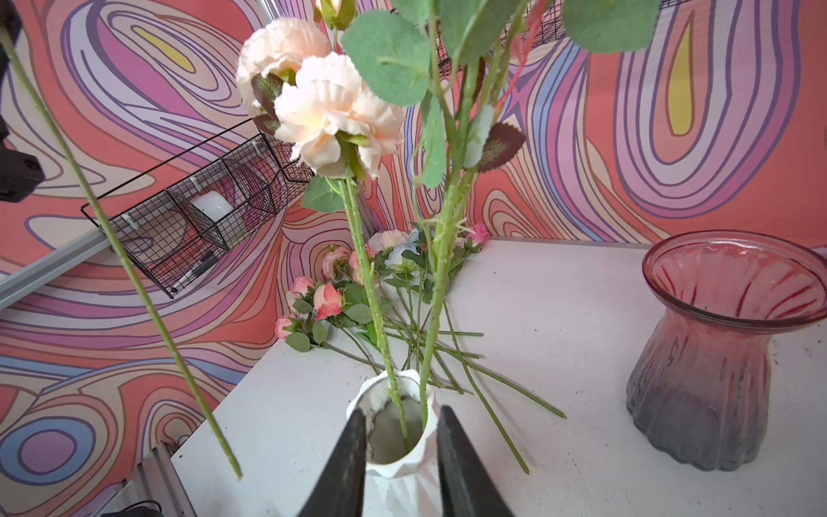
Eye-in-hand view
The tall cream rose at (280, 45) lies ahead of the gripper tips, along the gripper axis, by 153 mm.
To bring the fingertips to the white vase, the gripper must move 8 mm right, 120 mm down and 46 mm forward.
Before approaching the tall cream rose at (280, 45), the arm must first move 68 mm left and 117 mm up.
